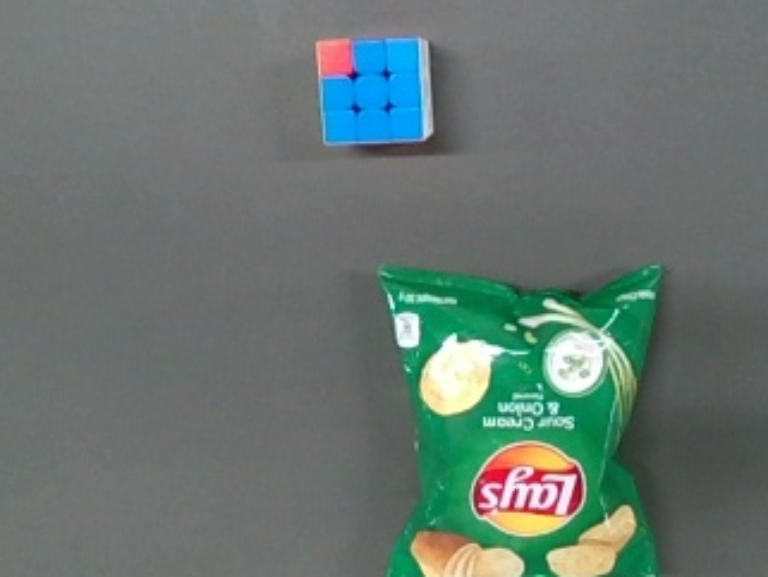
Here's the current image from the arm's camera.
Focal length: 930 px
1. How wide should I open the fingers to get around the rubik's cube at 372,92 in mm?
58 mm
